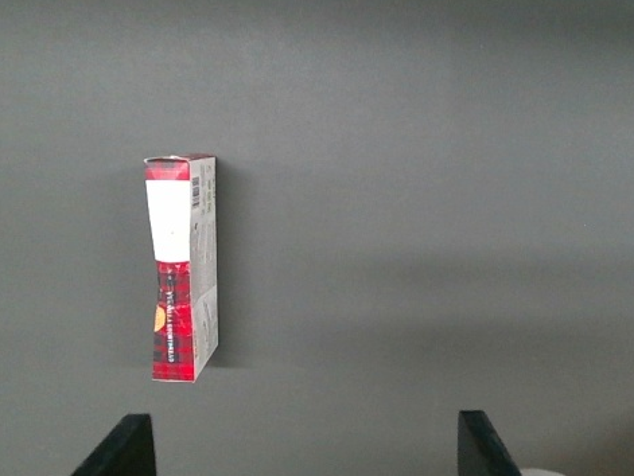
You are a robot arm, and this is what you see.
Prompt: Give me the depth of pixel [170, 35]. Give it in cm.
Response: approx. 51.7cm

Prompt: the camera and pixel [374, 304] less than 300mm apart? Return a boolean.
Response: false

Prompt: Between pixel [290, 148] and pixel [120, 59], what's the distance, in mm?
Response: approx. 185mm

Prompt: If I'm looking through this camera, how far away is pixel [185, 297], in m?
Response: approx. 0.464m

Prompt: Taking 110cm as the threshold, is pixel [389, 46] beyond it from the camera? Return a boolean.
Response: false

